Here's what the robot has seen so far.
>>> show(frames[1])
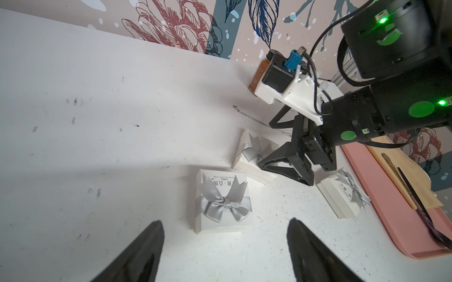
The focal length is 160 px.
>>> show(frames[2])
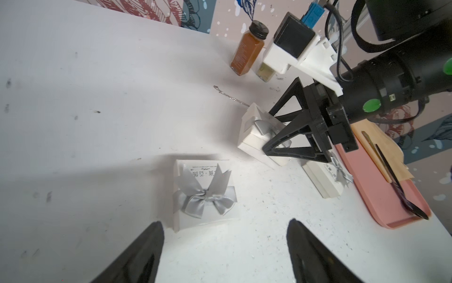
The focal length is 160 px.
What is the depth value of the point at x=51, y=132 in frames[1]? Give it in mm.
219
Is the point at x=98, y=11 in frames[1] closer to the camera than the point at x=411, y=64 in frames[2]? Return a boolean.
False
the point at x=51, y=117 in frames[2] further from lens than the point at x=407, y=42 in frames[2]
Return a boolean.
True
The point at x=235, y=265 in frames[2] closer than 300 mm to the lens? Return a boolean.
True
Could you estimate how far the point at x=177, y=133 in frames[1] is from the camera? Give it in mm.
289
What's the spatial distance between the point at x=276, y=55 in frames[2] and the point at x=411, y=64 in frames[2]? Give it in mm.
122
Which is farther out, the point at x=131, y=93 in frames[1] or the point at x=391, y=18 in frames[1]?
point at x=131, y=93 in frames[1]
